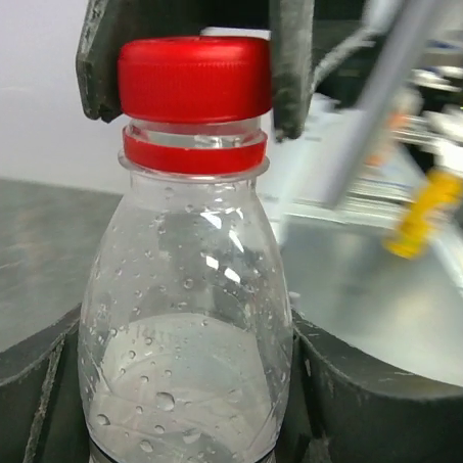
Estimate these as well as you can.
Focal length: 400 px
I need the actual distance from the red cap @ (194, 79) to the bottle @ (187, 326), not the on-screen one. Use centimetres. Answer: The vector from the red cap @ (194, 79) to the bottle @ (187, 326) has a length of 5.1 cm.
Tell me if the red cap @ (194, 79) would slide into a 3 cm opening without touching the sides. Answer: Yes.
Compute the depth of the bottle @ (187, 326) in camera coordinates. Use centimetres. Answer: Seen from the camera, the bottle @ (187, 326) lies at a depth of 8.8 cm.
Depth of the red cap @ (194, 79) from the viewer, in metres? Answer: From the viewpoint of this photo, the red cap @ (194, 79) is 0.077 m away.
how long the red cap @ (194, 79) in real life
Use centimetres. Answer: The real-world length of the red cap @ (194, 79) comes to approximately 3.1 cm.
